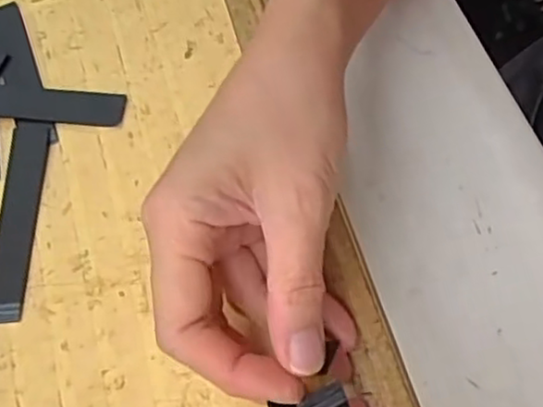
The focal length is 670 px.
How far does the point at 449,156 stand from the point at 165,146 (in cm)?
13.5

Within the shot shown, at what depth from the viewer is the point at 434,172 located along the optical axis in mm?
307

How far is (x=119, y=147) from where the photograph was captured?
0.328 metres

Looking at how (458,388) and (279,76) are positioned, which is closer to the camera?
(279,76)

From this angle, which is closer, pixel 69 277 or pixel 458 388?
pixel 458 388

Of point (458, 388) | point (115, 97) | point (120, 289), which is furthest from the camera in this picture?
point (115, 97)

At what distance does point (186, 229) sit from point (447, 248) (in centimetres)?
12.5

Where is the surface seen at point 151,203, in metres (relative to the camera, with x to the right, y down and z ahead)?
(-0.041, 0.000, 0.237)

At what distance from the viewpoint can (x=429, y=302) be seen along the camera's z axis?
0.945ft

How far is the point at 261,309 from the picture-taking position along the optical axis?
27.0 cm

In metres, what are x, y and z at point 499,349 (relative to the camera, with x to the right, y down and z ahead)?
(0.095, 0.060, 0.275)

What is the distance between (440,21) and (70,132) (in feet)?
0.634

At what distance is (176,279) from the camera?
230 millimetres

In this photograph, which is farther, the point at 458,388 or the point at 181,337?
the point at 458,388

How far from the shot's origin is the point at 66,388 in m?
0.291

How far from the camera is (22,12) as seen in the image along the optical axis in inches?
14.53

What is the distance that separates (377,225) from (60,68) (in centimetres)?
18.1

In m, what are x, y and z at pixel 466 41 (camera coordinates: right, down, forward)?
(0.100, -0.083, 0.328)

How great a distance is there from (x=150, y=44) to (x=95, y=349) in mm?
151

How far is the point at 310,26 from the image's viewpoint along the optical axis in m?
0.249

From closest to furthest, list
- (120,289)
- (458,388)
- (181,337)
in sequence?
1. (181,337)
2. (458,388)
3. (120,289)

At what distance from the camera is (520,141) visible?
0.997 feet

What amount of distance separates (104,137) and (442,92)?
166mm
